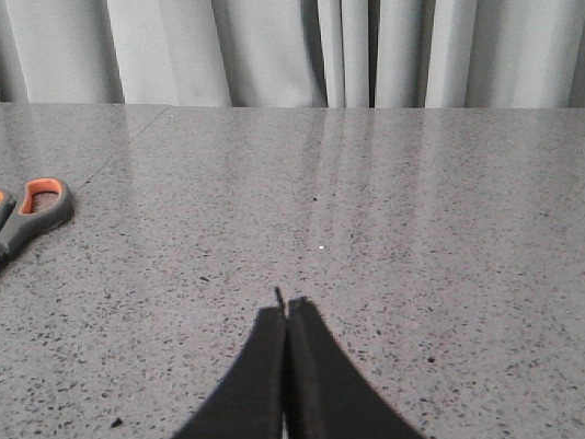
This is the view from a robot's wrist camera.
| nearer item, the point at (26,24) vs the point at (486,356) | point at (486,356) |
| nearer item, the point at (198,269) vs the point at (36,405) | point at (36,405) |
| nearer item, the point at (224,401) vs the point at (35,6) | point at (224,401) |
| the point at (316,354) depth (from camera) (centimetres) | 9 |
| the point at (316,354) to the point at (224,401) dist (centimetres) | 2 |
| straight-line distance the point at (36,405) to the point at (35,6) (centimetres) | 54 |
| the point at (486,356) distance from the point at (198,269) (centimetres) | 16 |
